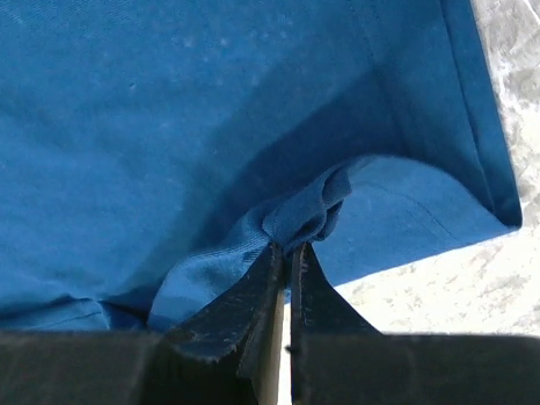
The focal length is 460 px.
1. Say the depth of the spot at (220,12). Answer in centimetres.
Roughly 14.9 centimetres from the viewpoint.
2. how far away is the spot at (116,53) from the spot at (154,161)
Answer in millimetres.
Close to 51 millimetres.
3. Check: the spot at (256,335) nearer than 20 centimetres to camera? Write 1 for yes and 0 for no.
1
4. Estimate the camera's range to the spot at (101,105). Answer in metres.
Close to 0.184 metres.
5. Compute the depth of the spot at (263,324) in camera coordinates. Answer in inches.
The spot at (263,324) sits about 3.3 inches away.
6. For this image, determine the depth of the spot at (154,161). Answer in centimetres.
Roughly 20.2 centimetres from the viewpoint.
